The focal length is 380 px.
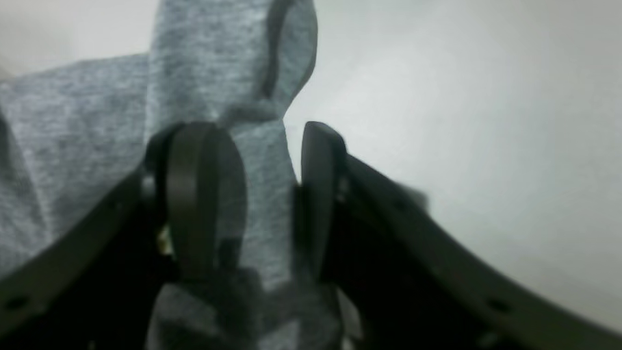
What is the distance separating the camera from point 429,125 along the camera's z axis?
0.408ft

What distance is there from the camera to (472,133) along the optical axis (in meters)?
0.123

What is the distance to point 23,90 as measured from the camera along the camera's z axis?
0.125m

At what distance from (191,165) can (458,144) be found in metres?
0.084

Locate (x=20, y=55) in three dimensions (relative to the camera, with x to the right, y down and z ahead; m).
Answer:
(-0.121, -0.050, 0.145)

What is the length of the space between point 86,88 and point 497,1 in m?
0.140

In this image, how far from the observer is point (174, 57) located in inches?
4.28

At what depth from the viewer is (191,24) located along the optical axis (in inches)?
4.29

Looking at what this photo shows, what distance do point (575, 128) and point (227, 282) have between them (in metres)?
0.114

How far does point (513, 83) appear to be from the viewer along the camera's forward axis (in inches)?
4.80

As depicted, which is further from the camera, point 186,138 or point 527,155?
point 527,155

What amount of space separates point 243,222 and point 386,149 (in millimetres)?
52

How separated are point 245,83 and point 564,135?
0.319 feet

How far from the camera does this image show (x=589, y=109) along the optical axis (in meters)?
0.119

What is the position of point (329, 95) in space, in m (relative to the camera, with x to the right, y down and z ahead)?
(0.006, -0.027, 0.128)

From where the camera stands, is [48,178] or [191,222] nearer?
[191,222]

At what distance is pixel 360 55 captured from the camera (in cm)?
12.8

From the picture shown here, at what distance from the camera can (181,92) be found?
0.358ft

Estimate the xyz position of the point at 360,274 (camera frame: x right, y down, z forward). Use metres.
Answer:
(0.011, 0.022, 0.086)

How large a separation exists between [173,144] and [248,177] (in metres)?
0.031
